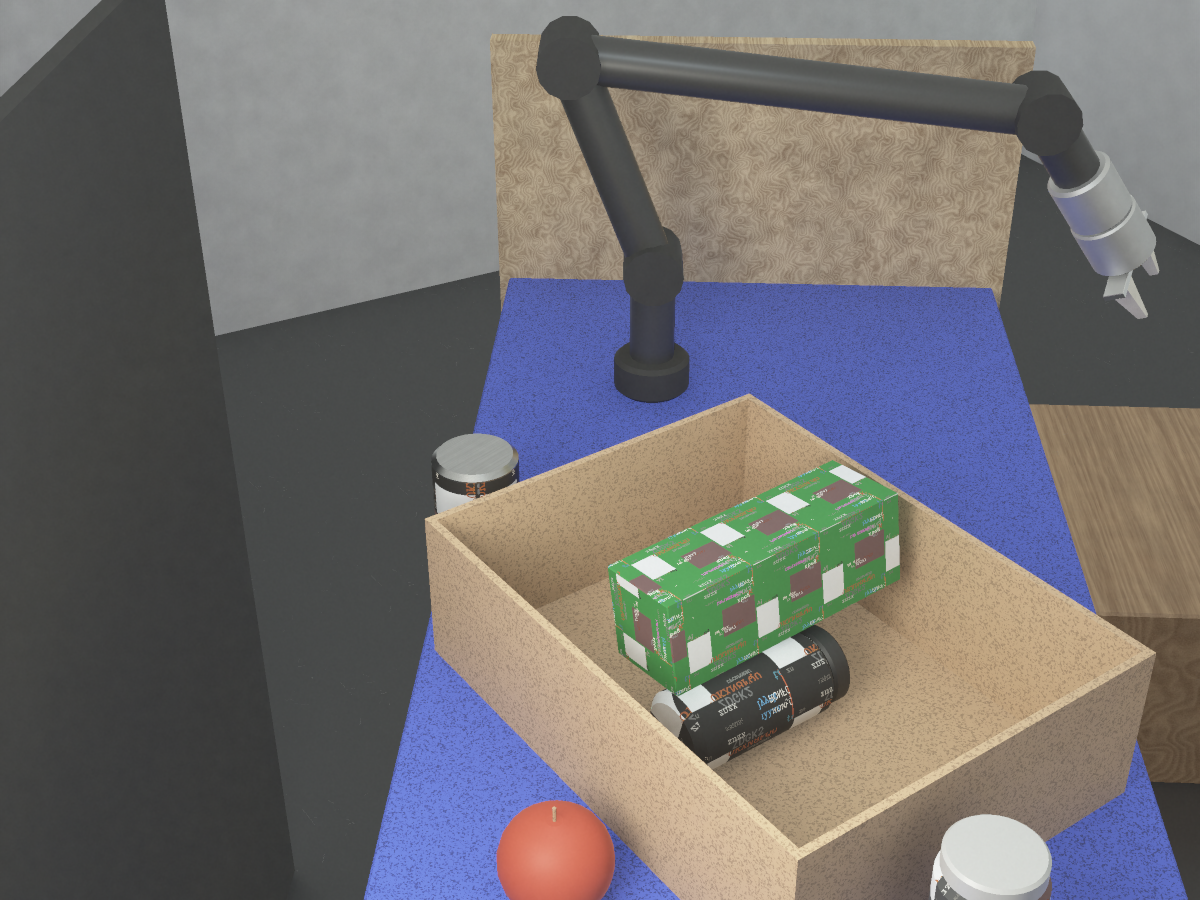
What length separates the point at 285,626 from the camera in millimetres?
2754

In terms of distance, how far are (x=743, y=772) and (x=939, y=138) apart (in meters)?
0.792

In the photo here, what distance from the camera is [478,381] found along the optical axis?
11.322 feet

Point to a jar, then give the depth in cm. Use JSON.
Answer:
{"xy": [757, 697], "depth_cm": 109.2}

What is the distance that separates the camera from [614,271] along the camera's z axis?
1.741 metres

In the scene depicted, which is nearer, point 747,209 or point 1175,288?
point 747,209

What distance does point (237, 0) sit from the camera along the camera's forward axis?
3.293 m

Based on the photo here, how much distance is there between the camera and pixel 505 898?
3.340 ft

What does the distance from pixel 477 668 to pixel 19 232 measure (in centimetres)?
51.3

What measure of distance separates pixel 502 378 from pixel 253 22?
2.032m

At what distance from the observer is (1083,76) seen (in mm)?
4207

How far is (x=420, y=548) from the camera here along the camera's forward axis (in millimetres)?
2942

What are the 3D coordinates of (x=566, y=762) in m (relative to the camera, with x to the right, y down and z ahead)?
(-0.022, 0.209, 1.092)

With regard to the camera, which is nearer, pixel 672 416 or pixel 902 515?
pixel 902 515

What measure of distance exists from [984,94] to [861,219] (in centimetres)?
34.6

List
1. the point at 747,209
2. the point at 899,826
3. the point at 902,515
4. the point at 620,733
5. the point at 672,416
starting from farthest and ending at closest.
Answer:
the point at 747,209 > the point at 672,416 > the point at 902,515 > the point at 620,733 > the point at 899,826

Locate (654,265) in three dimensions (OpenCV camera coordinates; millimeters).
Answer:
(49, -165, 1454)

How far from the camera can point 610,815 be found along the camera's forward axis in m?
1.061
